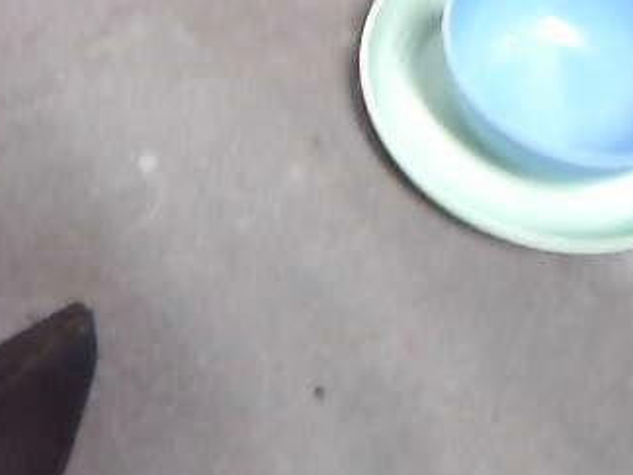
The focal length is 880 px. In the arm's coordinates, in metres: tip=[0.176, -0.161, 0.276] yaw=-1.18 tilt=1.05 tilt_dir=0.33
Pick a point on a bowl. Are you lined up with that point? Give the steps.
Bowl: at (579, 51)
Where the gripper would land if it went straight down: below the image
Offset right in the image ≈ 0.110 m
Offset up in the image ≈ 0.280 m
Image right, in the arm's axes = (cos(yaw), sin(yaw)) = (cos(-1.18), sin(-1.18)) = (0.381, -0.925)
Image up, in the arm's axes = (-sin(yaw), cos(yaw)) = (0.925, 0.381)
Move = offset right × image right + offset up × image up = 0.110 × (0.381, -0.925) + 0.280 × (0.925, 0.381) = (0.301, 0.005) m
Target = tip + move = (0.176, -0.161) + (0.301, 0.005) = (0.477, -0.156) m
Length of the move = √(0.301² + 0.005²) = 0.301 m
Lined up (within 0.02 m)? 0.301 ≥ 0.02, so no
